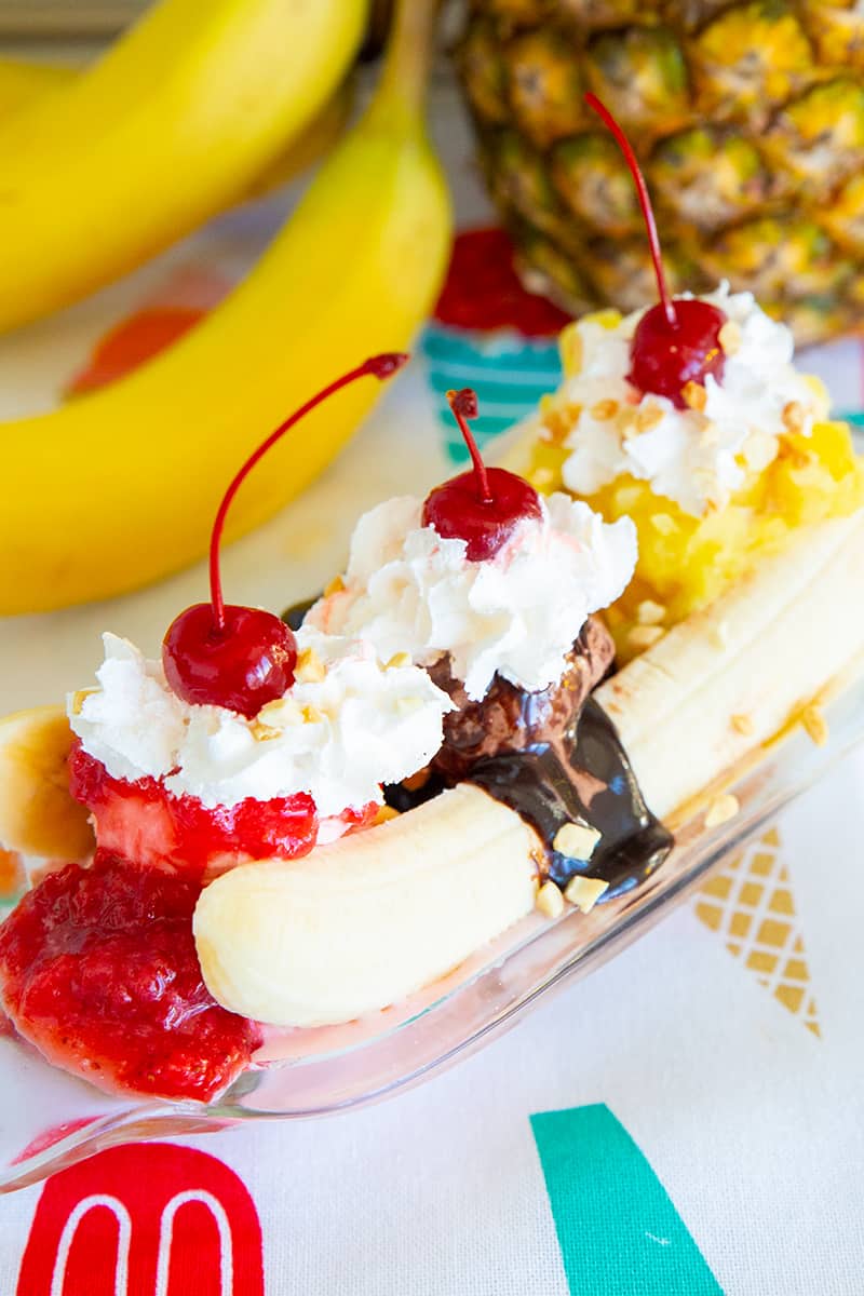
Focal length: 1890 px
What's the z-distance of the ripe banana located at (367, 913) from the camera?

284 millimeters.

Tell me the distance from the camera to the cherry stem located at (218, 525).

It's about 288 millimeters away.

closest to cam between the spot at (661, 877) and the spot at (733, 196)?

The spot at (661, 877).

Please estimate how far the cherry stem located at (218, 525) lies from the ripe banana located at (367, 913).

It's about 63 millimeters.

